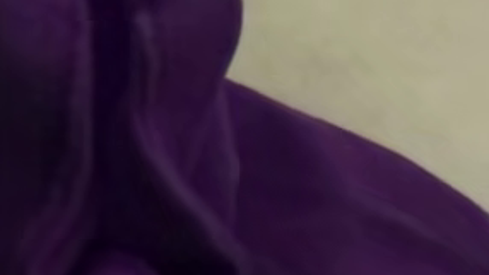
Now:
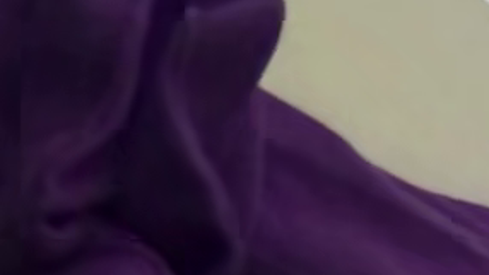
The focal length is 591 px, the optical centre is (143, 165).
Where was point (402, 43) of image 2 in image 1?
[473, 25]
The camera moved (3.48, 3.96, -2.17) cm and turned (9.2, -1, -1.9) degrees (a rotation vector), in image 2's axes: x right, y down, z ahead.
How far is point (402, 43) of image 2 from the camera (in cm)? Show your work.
Same point in image 1: (473, 25)
Lens distortion: too large to triangulate
Estimated depth: about 27.6 cm
